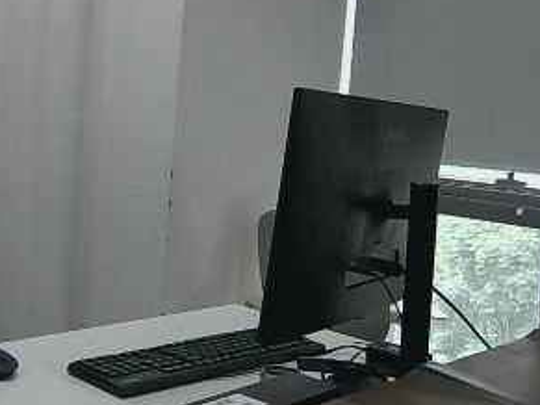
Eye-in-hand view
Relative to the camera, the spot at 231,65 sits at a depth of 9 feet.
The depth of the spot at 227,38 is 8 feet.
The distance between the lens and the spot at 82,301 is 9 feet.
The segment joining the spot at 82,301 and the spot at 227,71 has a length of 3 feet.
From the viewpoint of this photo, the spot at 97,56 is 9 feet away.
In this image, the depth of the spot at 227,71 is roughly 8 feet.
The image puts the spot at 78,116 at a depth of 9 feet.
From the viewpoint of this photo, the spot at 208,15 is 8 feet away.
